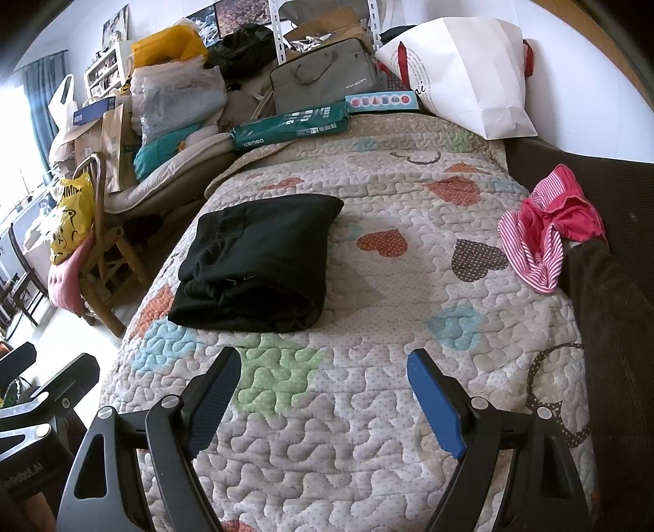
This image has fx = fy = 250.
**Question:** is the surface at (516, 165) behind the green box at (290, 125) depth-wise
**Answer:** Nope

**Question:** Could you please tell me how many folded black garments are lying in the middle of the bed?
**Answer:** One

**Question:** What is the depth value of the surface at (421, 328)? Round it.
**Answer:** About 0.21 m

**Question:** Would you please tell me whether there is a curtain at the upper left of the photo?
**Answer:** Yes, there is.

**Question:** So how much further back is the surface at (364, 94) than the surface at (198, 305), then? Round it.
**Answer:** About 0.32 m

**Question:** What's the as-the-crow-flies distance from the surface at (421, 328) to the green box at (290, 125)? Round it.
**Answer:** About 0.58 m

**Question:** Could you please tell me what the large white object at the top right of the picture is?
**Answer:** A white bag

